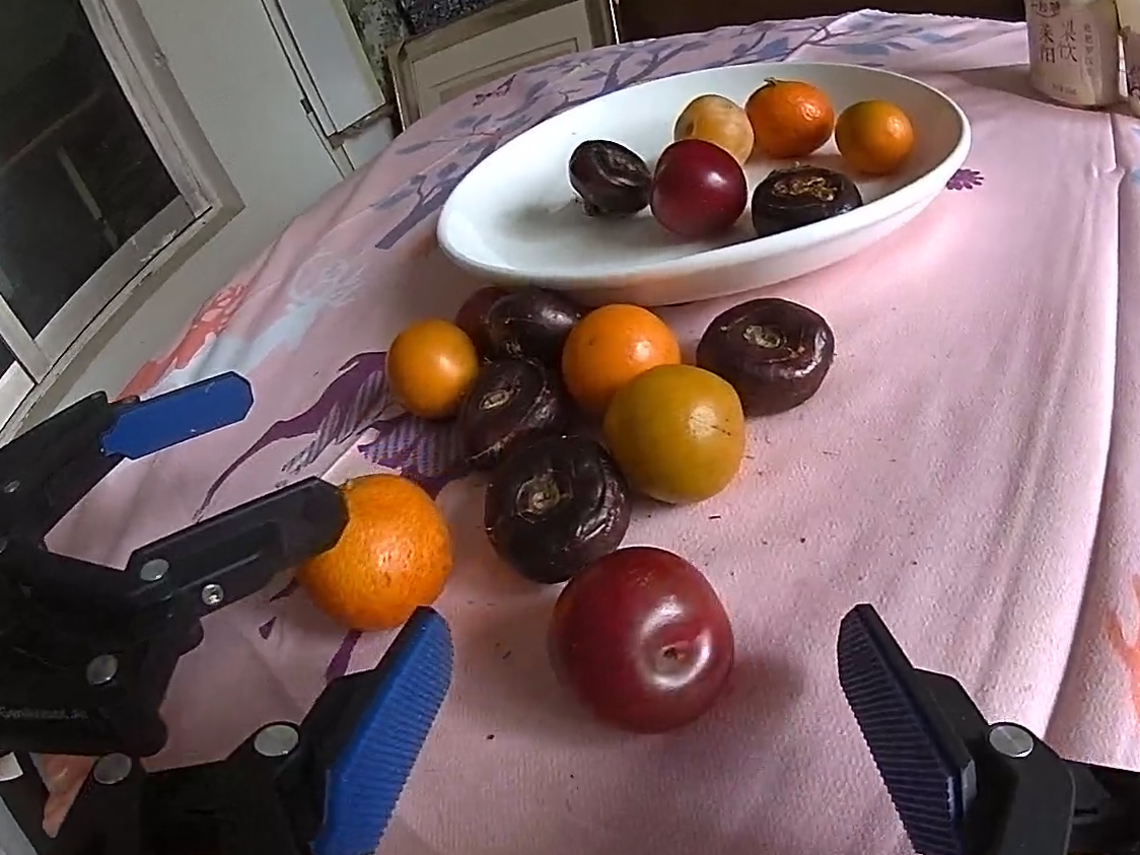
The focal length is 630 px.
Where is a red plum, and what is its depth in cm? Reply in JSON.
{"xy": [644, 639], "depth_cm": 11.4}
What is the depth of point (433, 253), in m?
0.35
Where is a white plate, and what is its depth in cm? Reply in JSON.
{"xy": [502, 231], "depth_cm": 29.8}
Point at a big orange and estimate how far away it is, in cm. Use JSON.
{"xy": [380, 553], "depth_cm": 15.0}
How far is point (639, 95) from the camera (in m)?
0.36
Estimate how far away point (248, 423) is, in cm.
28.8
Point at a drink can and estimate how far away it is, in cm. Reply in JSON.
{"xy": [1065, 33], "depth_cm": 25.1}
